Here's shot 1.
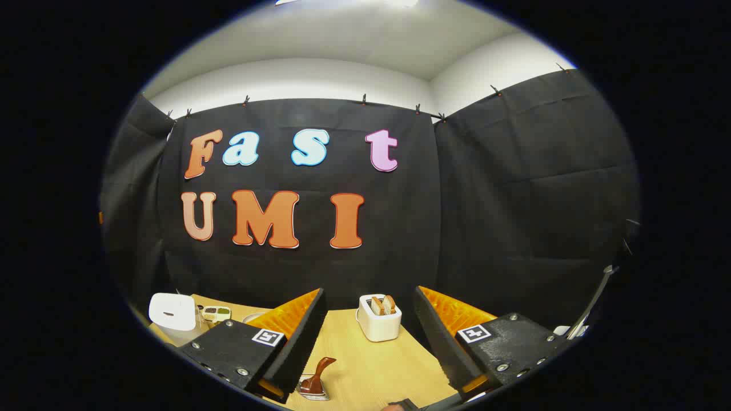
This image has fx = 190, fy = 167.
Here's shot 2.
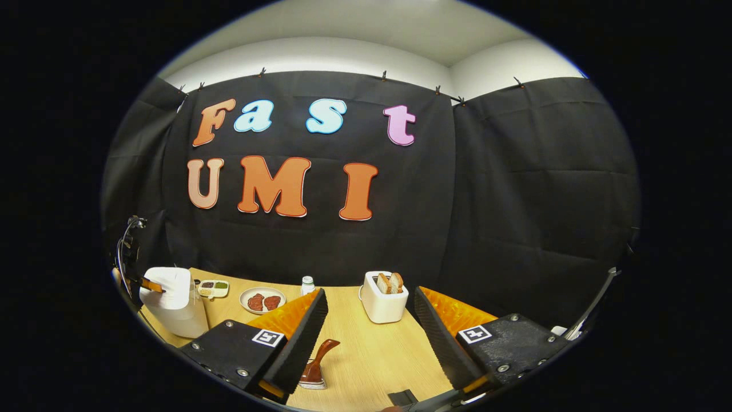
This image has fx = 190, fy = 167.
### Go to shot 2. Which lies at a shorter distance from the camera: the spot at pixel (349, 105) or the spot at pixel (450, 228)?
The spot at pixel (349, 105), by the look of it.

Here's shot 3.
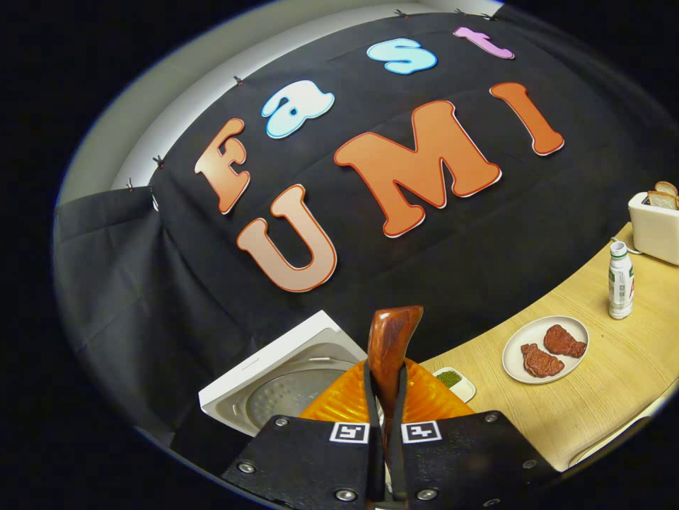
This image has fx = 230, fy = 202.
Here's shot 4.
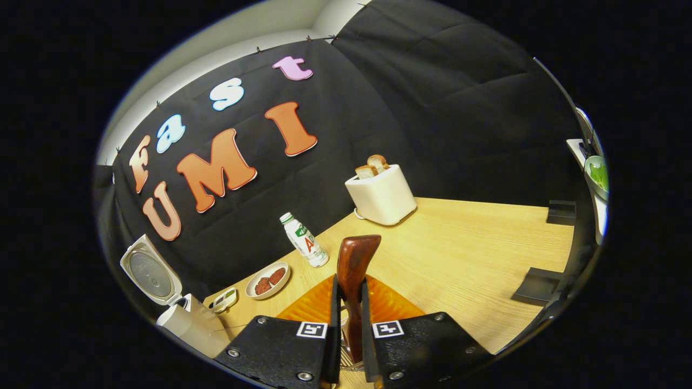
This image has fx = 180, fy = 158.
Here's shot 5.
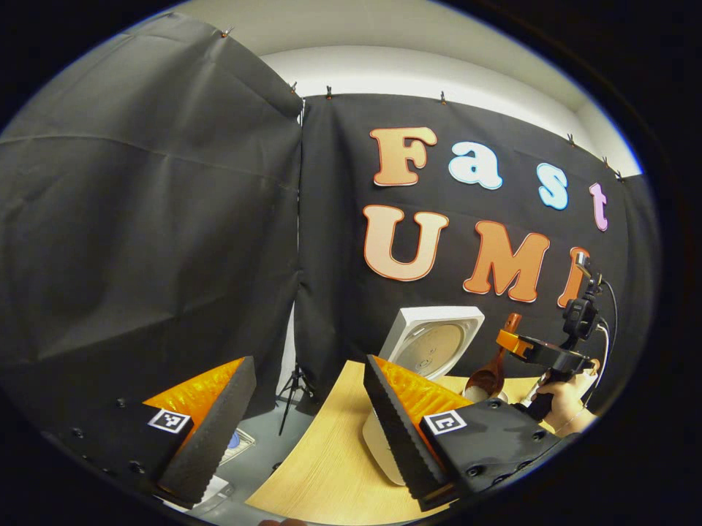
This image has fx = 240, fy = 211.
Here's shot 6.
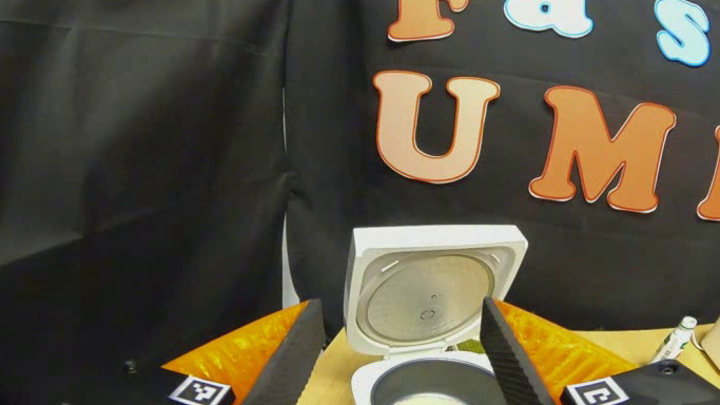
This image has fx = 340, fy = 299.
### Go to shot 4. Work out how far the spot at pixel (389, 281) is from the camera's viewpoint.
The camera is 28.4cm from the spot at pixel (389, 281).

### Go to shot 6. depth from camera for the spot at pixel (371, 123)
It's roughly 100.8cm from the lens.

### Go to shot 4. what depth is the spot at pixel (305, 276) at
It's roughly 44.4cm from the lens.

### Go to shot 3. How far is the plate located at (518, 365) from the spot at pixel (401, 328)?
It comes to 45.5cm.

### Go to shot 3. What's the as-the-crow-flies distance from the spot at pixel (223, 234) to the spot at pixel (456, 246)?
That's roughly 76.4cm.

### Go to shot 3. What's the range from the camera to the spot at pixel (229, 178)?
It's roughly 67.4cm from the lens.

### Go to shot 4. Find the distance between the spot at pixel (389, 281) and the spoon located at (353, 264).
It's about 23.8cm.

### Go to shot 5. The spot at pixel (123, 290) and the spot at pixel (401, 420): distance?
My estimate is 49.0cm.

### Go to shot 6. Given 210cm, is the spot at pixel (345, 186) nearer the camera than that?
yes

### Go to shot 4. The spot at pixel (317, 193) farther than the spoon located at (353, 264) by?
The gap is 64.6cm.

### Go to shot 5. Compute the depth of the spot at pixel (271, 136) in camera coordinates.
Around 81.6cm.

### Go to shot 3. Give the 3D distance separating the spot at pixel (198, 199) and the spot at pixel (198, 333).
57.7cm

